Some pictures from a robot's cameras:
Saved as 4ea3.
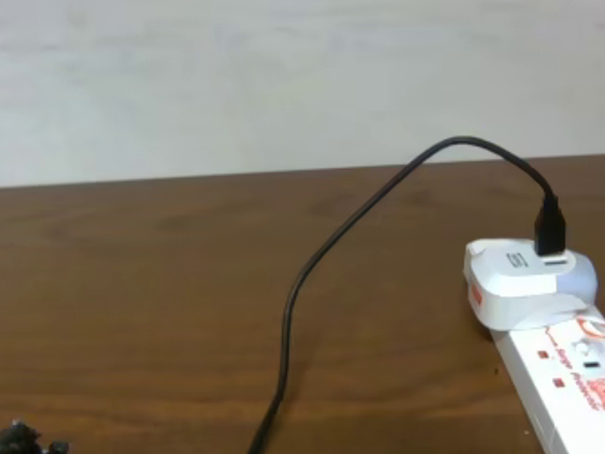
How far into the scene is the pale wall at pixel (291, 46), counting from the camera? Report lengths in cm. 56.3
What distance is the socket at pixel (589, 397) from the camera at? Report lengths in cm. 28.0
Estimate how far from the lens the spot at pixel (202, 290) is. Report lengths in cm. 43.6
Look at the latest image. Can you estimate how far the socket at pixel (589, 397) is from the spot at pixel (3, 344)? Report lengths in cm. 36.2
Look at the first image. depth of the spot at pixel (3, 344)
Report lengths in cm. 39.5
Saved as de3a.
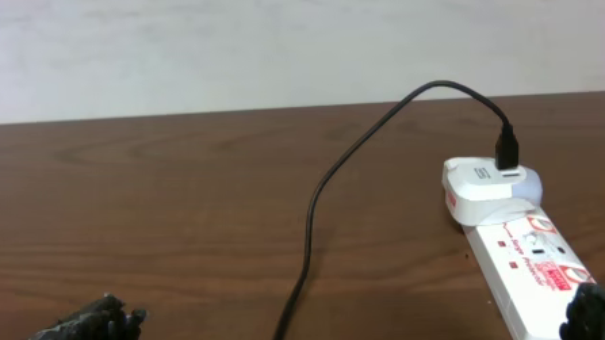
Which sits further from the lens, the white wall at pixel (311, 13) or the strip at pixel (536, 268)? white wall
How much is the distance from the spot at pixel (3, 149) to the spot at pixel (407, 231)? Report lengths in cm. 51.6
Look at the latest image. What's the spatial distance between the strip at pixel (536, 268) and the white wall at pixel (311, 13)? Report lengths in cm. 40.6
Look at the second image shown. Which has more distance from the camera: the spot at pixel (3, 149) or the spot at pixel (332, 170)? spot at pixel (3, 149)
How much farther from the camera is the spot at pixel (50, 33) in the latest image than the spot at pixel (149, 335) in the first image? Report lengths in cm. 19.0
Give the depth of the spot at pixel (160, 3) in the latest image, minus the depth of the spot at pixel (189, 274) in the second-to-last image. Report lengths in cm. 9.8
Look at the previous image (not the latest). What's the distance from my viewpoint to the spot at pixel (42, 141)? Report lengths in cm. 60.6
